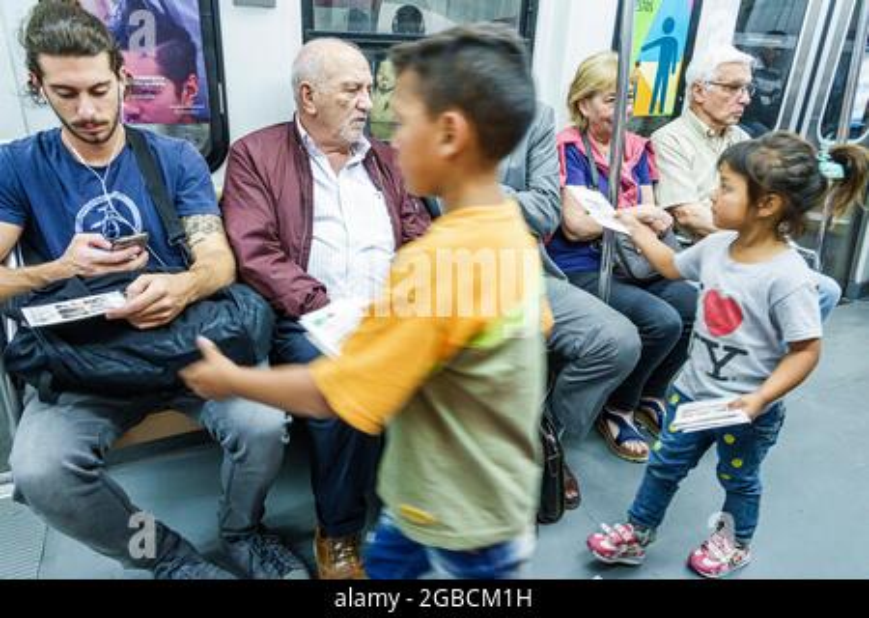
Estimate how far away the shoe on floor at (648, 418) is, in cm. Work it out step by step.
Edge pixels: (652, 397), (652, 439)
Physical size across the line of sight ≈ 19.9 cm
Size in pixels = 439 - 397 = 42 px
Focal length ≈ 620 px
Distance from the camera = focal length × physical size / size in pixels = 620 × 19.9 / 42 = 293.8 cm
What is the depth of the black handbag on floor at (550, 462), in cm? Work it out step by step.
Edge pixels: (548, 413), (543, 524)
Physical size across the line of sight ≈ 39.5 cm
Size in pixels = √((548 - 543)² + (524 - 413)²) = 111 px
Distance from the camera = focal length × physical size / size in pixels = 620 × 39.5 / 111 = 220.6 cm
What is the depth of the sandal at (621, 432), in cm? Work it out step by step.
Edge pixels: (606, 408), (637, 463)
Physical size across the line of sight ≈ 27.7 cm
Size in pixels = √((637 - 606)² + (463 - 408)²) = 63 px
Distance from the camera = focal length × physical size / size in pixels = 620 × 27.7 / 63 = 272.6 cm
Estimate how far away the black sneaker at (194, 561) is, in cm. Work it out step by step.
Edge pixels: (151, 575), (237, 575)
Physical size across the line of sight ≈ 25.6 cm
Size in pixels = 237 - 151 = 86 px
Distance from the camera = focal length × physical size / size in pixels = 620 × 25.6 / 86 = 184.6 cm
